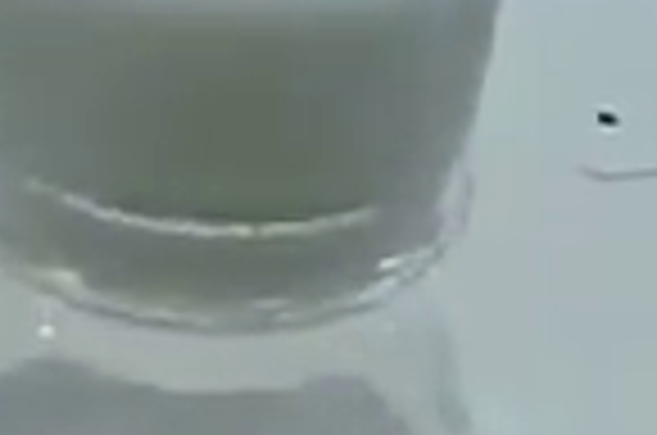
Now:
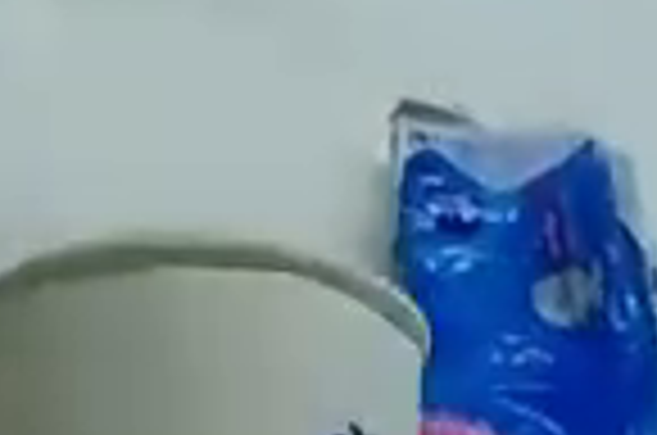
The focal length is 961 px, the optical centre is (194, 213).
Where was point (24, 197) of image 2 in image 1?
out of view
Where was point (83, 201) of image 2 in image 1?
out of view
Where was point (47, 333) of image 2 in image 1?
out of view
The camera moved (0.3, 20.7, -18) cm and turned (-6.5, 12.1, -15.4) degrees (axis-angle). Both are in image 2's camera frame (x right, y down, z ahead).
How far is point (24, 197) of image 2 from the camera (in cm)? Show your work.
Same point in image 1: out of view, so can't triangulate
Depth ≈ 23.9 cm
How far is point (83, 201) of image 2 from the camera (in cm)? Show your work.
Same point in image 1: out of view, so can't triangulate
Depth ≈ 24.4 cm
